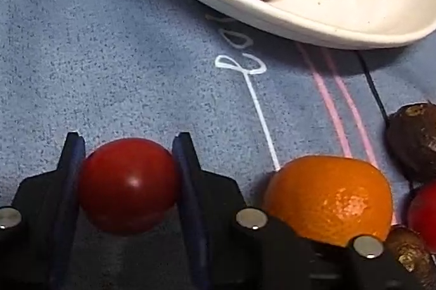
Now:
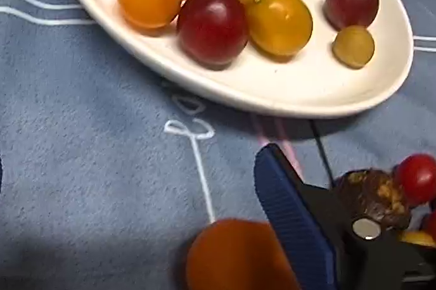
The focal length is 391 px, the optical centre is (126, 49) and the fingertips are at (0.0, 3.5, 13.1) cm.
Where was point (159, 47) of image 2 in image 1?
out of view
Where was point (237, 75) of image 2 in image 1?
[285, 5]
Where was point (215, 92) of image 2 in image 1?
[276, 18]
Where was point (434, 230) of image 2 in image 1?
out of view
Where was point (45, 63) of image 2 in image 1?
out of view
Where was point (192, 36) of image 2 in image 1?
out of view
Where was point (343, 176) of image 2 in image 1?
[398, 111]
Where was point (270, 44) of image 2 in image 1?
out of view
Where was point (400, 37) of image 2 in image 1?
out of view
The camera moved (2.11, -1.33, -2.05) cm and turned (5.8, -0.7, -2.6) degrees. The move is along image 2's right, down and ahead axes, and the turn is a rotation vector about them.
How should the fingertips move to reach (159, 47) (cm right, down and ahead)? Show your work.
In image 1: out of view, so can't triangulate
Estimated depth ≈ 20.7 cm
Right of the camera = (x − centre x) × depth ÷ focal length = (159 − 126) × 20.7 ÷ 391 = 1.7 cm
Down from the camera = (y − centre y) × depth ÷ focal length = (47 − 49) × 20.7 ÷ 391 = -0.1 cm
From the fingertips = (right, down, depth) − fingertips = (1.7, -0.1, 20.7) − (0.0, 3.5, 13.1) = (1.7, -3.6, 7.6) cm
If I closed now, would that point be between the fingertips? no
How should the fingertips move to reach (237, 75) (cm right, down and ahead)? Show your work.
In image 1: (285, 5)
Lens distortion: too large to triangulate
Estimated depth ≈ 20.6 cm
Right of the camera ≈ 6.0 cm
Down from the camera ≈ 1.4 cm
From the fingertips = (right, down, depth) − fingertips = (6.0, 1.4, 20.6) − (0.0, 3.5, 13.1) = (6.0, -2.1, 7.5) cm
If I closed now, would that point be between the fingertips? no
